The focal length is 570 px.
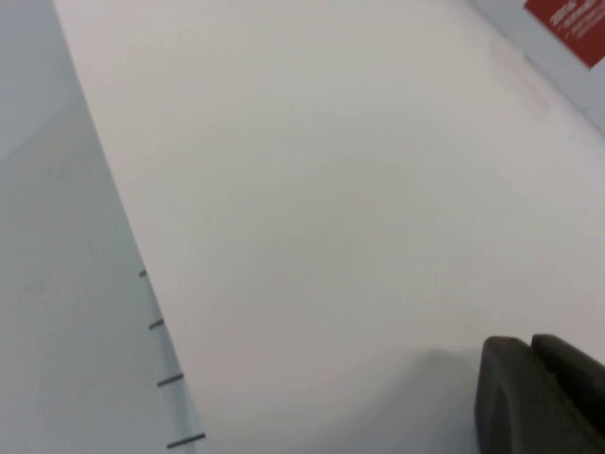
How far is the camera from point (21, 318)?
47.5 centimetres

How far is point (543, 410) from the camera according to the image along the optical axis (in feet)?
0.27

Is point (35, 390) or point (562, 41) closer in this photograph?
point (562, 41)

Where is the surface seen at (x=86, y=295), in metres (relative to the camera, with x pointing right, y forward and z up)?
(-0.163, 0.440, -0.047)

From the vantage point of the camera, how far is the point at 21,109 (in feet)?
1.61

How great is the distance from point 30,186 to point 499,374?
491 mm

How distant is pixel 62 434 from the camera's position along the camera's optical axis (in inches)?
16.53

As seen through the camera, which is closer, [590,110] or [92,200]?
[590,110]

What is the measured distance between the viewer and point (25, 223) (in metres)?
0.50

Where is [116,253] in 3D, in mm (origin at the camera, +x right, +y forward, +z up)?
(-138, 433, -15)

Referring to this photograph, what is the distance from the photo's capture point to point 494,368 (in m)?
0.10

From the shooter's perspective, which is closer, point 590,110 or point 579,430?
point 579,430

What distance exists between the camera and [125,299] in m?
0.42

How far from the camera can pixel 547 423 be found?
3.13 inches

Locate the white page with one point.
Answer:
(312, 209)

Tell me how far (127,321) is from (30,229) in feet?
0.49

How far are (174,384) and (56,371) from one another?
0.12m
